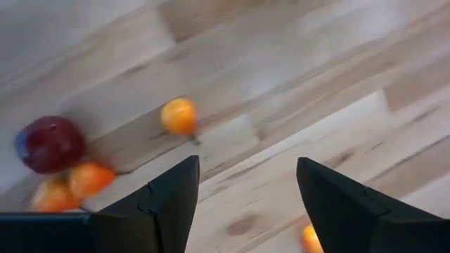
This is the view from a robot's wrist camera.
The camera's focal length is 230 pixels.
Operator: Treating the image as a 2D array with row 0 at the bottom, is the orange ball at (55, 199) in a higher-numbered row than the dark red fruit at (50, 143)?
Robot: no
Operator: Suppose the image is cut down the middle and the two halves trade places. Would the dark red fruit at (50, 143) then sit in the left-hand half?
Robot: no
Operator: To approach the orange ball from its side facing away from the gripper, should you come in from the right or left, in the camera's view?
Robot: left
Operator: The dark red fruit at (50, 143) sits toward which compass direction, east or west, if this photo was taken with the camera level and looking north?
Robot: west
